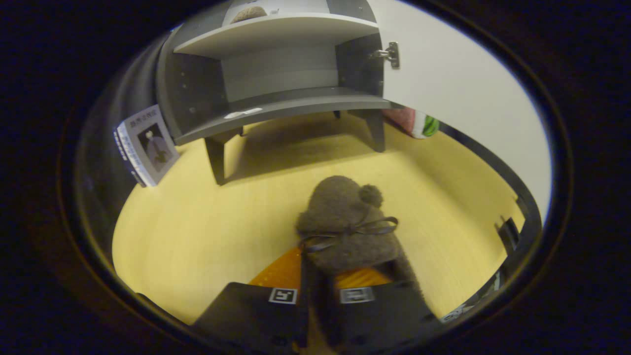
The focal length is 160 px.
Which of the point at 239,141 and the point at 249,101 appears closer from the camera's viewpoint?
the point at 249,101

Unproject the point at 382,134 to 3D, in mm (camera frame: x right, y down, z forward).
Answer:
(124, -112, 290)

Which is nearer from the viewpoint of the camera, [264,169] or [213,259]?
[213,259]

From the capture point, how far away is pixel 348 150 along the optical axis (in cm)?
33.2

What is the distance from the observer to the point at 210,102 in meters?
0.239

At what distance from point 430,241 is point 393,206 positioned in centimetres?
8.0

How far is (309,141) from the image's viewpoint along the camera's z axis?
0.366 m

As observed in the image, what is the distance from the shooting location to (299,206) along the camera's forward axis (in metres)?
0.219

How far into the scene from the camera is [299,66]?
34.3 centimetres

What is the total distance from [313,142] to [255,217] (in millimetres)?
239

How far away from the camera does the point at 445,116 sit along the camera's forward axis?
0.132 meters

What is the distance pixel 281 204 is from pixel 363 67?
0.352 metres

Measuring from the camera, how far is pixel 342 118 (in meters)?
0.499

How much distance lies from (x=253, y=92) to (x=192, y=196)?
0.355 m

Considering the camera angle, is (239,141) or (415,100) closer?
(415,100)

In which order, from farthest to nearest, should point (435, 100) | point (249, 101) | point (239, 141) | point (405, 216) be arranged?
1. point (239, 141)
2. point (249, 101)
3. point (405, 216)
4. point (435, 100)

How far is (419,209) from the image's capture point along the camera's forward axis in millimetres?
203

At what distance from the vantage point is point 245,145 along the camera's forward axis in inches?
14.63

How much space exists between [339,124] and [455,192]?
374mm

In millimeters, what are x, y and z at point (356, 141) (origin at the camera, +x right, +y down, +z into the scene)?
(87, -115, 362)

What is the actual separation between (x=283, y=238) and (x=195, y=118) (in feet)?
0.848

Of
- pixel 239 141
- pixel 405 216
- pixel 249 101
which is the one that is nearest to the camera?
pixel 405 216

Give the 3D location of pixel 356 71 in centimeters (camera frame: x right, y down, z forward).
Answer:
(8.6, -30.1, 28.3)
